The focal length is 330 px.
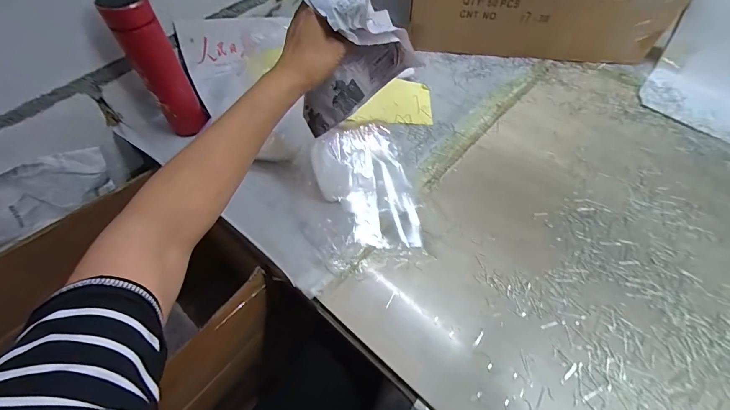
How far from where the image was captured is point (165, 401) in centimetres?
43.2

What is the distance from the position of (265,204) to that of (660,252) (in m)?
0.602

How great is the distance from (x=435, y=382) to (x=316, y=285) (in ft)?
0.640

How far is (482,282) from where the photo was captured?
0.466 metres

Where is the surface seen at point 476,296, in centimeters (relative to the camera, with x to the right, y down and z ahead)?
(15.4, 12.6, 45.4)

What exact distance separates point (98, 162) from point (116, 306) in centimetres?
49.9

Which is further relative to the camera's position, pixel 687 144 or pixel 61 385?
pixel 687 144

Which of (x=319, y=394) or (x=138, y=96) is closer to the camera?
(x=319, y=394)

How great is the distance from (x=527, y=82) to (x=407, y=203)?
0.450 metres

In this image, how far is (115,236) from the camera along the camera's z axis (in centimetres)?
28.3

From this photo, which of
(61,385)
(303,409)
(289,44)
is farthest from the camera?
(303,409)

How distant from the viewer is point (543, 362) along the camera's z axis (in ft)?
1.330

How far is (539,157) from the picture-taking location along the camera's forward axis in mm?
599

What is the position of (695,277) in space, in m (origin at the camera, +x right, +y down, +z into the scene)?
(0.476, 0.104, 0.473)

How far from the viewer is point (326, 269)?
47.3 cm

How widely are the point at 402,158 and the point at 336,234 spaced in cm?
19.1

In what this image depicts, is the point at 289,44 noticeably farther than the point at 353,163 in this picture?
No

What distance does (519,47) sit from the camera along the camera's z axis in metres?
0.783

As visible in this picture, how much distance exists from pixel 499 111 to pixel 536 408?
20.85 inches

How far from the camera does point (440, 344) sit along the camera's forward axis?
42.2 centimetres

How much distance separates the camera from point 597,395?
386 mm

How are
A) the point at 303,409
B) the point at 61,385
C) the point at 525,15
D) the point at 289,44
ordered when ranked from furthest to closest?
the point at 525,15 > the point at 303,409 > the point at 289,44 > the point at 61,385

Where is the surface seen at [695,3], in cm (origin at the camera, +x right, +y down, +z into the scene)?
(68.8, -42.0, 68.4)
